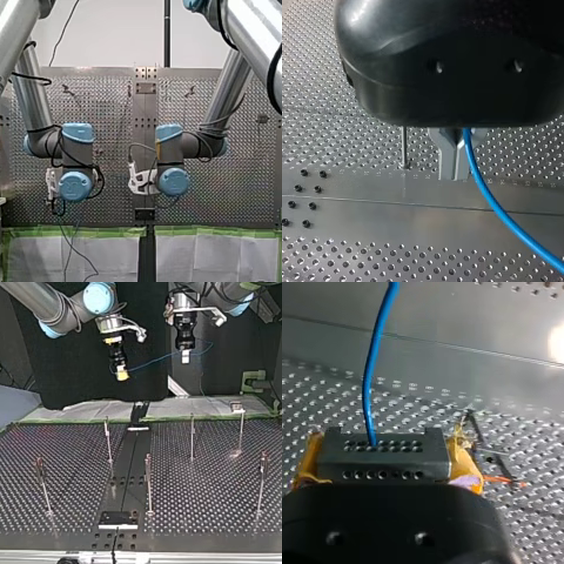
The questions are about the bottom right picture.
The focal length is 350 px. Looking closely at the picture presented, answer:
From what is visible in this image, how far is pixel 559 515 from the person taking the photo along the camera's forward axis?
0.48 m

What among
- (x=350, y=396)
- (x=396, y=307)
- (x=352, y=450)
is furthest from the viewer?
(x=350, y=396)

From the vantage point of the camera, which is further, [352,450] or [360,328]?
[360,328]

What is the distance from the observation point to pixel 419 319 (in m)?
0.40

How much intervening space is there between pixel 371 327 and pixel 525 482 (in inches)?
10.78

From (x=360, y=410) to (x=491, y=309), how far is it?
19.2 centimetres

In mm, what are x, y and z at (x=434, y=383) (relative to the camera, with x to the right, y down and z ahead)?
(13, -47, 428)

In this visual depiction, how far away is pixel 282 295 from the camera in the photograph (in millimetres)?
390

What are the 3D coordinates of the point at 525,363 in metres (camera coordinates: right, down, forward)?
(0.116, -0.068, 0.420)

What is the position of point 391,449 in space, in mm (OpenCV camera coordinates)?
(-10, 9, 115)

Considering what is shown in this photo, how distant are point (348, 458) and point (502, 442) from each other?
1.193 feet

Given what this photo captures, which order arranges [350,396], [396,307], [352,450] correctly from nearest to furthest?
[352,450] < [396,307] < [350,396]

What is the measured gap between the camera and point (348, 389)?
42.9 centimetres

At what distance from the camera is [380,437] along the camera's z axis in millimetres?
120

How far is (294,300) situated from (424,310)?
5.89 inches

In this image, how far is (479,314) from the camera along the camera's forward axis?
1.314 feet

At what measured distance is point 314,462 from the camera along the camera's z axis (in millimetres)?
112

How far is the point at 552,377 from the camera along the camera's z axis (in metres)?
0.42

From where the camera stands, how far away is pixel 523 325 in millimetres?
405

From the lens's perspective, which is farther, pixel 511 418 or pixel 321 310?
pixel 511 418

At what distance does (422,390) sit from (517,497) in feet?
0.62

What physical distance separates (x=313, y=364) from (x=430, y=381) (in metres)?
0.14

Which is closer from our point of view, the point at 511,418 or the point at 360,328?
the point at 360,328
